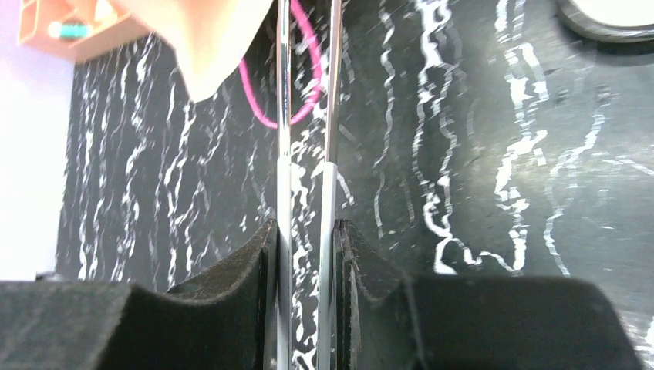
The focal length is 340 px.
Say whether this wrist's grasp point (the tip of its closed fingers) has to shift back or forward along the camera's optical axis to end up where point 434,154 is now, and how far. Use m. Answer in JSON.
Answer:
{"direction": "forward", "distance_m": 0.107}

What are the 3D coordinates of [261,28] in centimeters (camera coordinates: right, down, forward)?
(-7.3, -17.8, 37.2)

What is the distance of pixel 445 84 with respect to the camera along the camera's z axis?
10.07 inches

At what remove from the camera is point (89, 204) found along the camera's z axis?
1.880ft

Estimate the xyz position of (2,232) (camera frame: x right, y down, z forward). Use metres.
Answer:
(-0.592, 0.080, 0.603)

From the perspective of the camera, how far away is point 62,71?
0.655m

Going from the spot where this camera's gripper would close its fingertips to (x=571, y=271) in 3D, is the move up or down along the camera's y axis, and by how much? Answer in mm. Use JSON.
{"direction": "down", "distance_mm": 34}

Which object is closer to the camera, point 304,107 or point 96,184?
point 304,107

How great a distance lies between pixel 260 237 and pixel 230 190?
268 mm

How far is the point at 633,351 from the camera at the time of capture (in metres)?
0.030

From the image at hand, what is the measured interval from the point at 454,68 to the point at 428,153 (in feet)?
0.219

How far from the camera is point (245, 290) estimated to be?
0.077m

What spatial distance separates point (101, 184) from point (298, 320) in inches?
17.52

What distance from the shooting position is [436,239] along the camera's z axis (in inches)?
9.86

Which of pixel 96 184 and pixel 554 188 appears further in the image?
pixel 96 184

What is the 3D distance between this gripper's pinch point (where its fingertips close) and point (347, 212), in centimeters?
14.7

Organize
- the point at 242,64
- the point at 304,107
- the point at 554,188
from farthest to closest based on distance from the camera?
the point at 242,64, the point at 304,107, the point at 554,188

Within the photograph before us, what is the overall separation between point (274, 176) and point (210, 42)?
0.448 feet

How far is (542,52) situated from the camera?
222mm

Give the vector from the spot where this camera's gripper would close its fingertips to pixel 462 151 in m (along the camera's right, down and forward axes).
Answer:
(0.107, -0.044, 0.096)

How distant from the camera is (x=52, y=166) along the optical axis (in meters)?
0.652

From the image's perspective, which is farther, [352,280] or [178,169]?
[178,169]

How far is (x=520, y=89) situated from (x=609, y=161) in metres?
0.070

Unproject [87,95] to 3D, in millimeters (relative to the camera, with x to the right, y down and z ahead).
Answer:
(-444, -171, 612)

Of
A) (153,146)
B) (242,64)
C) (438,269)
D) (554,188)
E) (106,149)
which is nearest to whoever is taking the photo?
(554,188)

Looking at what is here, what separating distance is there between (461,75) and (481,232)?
0.383ft

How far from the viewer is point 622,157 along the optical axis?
195 mm
